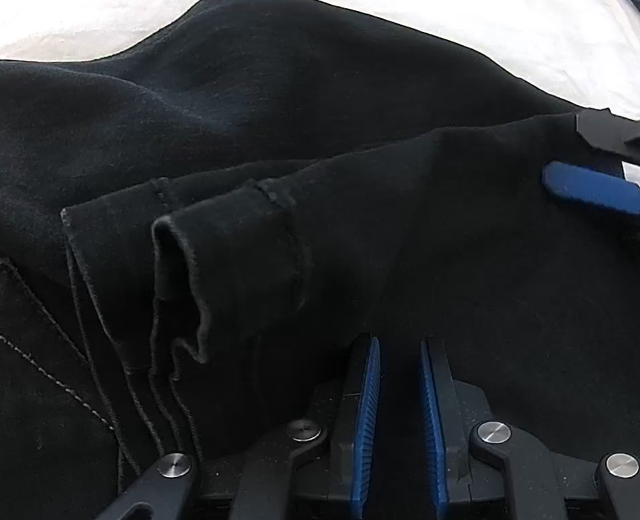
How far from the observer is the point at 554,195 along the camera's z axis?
0.172m

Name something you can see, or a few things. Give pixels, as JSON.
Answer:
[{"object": "leg hems", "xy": [177, 281]}]

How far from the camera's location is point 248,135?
0.149 m

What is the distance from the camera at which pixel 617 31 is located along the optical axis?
0.377 meters

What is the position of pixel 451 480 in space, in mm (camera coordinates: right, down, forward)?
(22, 41, 68)

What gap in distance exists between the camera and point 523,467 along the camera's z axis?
63mm

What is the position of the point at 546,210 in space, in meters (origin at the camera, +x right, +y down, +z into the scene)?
(0.103, -0.022, 0.173)

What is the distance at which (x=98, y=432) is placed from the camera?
0.111m

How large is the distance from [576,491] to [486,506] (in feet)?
0.059

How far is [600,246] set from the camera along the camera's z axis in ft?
0.582

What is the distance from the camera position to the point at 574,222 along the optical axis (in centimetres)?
17.7

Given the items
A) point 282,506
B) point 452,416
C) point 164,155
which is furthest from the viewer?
point 164,155

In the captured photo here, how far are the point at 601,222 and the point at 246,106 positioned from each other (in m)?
0.175

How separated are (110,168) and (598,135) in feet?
0.665

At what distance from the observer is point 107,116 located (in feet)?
0.438

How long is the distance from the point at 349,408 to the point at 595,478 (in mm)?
55

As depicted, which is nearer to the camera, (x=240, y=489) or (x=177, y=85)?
(x=240, y=489)

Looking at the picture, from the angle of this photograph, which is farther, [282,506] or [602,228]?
[602,228]
